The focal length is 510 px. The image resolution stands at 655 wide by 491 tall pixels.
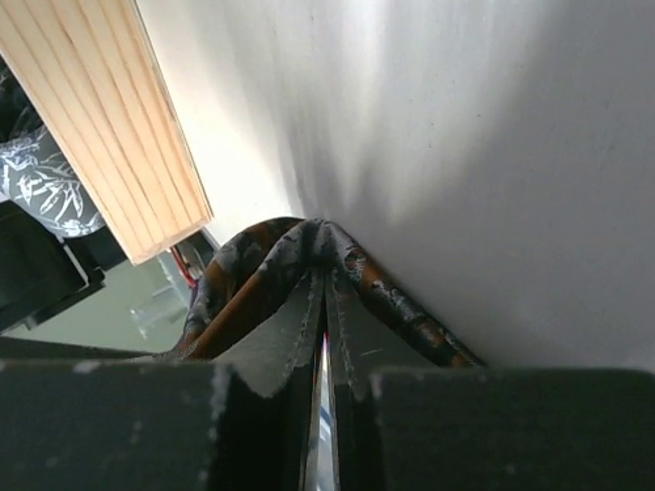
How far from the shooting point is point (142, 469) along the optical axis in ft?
0.097

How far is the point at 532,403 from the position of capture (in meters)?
0.032

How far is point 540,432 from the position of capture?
0.100 ft

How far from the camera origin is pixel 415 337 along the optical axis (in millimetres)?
126

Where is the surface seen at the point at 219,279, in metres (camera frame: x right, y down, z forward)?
(-0.029, 0.009, 0.140)

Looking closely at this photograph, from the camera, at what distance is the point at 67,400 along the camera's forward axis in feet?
0.105

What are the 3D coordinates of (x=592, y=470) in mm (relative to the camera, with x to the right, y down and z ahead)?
(15, 13, 29)

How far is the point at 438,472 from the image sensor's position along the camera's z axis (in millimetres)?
30

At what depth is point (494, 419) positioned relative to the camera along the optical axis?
3.1 cm

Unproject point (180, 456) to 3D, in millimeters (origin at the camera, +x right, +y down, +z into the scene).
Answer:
(-9, 13, 32)

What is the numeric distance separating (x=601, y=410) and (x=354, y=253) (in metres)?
0.116

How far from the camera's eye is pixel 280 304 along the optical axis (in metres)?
0.143

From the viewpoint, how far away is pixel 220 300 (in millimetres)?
136

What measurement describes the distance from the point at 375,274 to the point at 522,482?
0.367 feet

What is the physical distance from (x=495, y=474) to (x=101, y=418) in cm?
2.4

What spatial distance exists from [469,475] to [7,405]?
0.094 feet

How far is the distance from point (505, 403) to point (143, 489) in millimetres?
22
